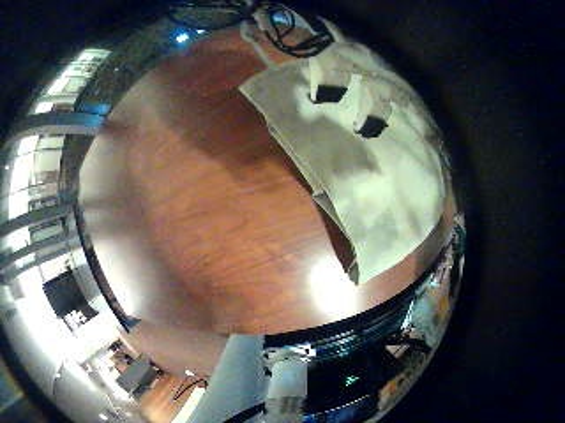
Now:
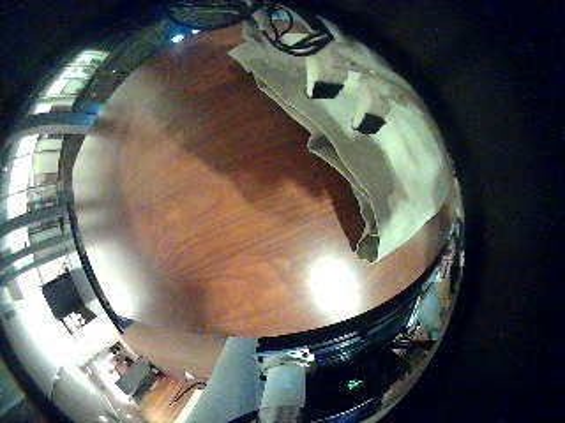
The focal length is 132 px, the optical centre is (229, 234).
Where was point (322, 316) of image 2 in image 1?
[320, 316]
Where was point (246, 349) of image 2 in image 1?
[249, 347]
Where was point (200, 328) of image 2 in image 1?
[204, 327]
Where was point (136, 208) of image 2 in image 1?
[144, 210]
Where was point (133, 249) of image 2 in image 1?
[140, 249]
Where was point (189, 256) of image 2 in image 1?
[196, 257]
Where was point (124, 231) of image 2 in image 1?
[131, 232]
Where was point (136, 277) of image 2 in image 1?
[143, 276]
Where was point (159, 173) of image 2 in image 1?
[167, 177]
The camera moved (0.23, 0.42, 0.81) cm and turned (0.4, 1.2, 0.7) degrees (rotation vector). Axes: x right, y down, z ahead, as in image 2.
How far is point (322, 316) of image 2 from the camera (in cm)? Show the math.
In image 1: (320, 316)
Lens distortion: too large to triangulate
Depth by eye ≈ 12.1 cm
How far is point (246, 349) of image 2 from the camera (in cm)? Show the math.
In image 1: (249, 347)
Lens distortion: too large to triangulate
Depth by eye ≈ 74.8 cm
